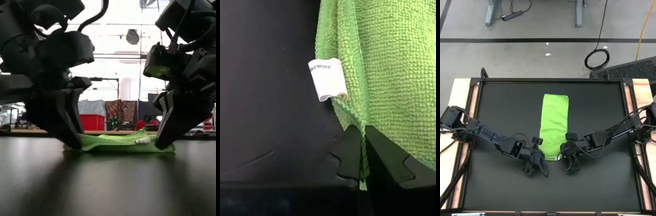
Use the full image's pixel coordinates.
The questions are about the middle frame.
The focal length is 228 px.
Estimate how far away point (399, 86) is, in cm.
11.1
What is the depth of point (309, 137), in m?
0.119
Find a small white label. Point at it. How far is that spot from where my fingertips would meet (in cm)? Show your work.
Where the fingertips would meet: pixel (363, 133), depth ~ 10.9 cm
Small white label: pixel (327, 79), depth ~ 11.4 cm
Ahead = object depth - fingertip depth = 11.4 - 10.9 = 0.5 cm
Right of the fingertips ~ -1.7 cm
Down from the fingertips ~ -2.6 cm
Distance = sqrt(ahead**2 + right**2 + down**2) = sqrt(0.5**2 + (-1.7)**2 + (-2.6)**2) = 3.1 cm
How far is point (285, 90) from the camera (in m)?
0.127
